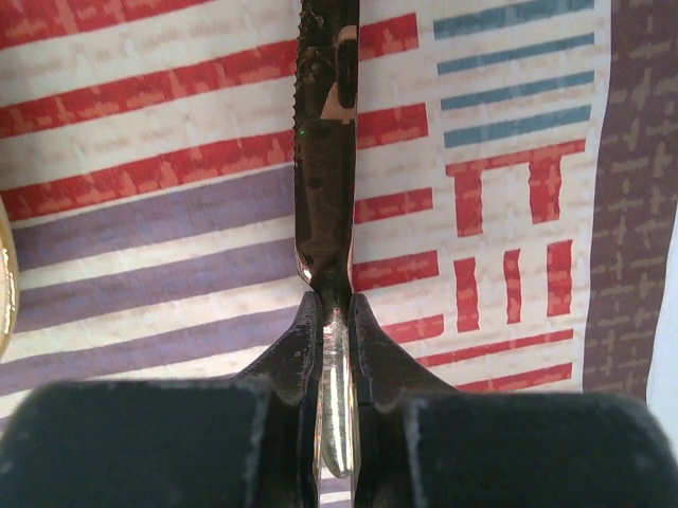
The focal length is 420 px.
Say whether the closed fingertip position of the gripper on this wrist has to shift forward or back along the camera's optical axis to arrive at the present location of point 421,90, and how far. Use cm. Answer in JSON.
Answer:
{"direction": "back", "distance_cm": 2.3}

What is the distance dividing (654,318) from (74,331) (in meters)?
0.23

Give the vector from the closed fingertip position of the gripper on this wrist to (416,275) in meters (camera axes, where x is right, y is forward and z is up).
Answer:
(0.029, 0.003, 0.009)

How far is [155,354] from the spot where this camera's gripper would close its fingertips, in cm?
7.6

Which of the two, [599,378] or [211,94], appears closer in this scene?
[211,94]

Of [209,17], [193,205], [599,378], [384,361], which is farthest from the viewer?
[599,378]

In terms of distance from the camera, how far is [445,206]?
0.14m

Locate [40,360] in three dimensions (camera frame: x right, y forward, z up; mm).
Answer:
(-119, 162, -42)

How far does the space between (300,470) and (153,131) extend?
4.38 inches

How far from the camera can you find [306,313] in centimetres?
11.9

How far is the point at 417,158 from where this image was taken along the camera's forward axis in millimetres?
135

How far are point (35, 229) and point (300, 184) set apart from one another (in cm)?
9.3

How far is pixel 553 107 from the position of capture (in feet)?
0.43

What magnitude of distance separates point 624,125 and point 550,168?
0.03 metres

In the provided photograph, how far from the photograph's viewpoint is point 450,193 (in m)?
0.14

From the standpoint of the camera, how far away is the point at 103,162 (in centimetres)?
13.2

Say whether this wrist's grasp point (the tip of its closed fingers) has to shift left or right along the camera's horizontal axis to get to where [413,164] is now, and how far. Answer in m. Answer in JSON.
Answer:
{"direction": "right", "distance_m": 0.025}

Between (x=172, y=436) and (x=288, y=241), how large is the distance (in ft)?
0.38

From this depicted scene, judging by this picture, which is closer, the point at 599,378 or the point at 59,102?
the point at 59,102

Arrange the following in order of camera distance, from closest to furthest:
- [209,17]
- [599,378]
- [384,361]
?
1. [384,361]
2. [209,17]
3. [599,378]

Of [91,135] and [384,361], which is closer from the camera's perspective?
[384,361]

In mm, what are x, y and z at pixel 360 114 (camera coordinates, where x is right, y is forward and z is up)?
(6, 129, 43)

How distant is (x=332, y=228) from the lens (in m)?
0.14

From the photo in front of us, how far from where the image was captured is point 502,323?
0.16 meters

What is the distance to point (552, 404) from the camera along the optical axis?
0.108ft

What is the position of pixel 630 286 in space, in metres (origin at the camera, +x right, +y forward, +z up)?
(0.110, 0.156, -0.012)
